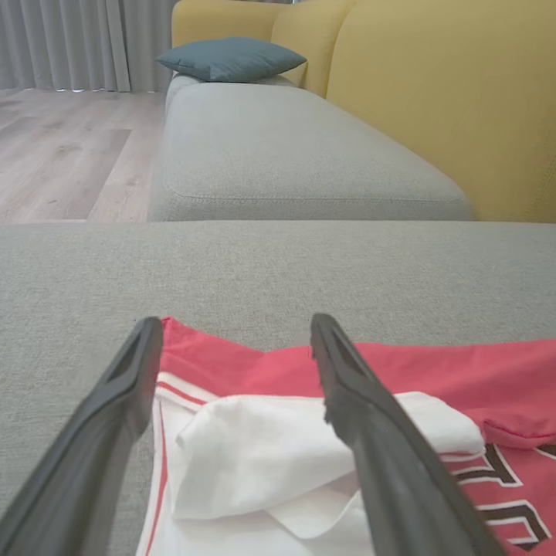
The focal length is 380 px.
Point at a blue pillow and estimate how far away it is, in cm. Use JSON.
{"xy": [231, 59], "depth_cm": 146.1}
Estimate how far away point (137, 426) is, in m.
0.08
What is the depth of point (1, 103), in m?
2.63
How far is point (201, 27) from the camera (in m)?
2.35
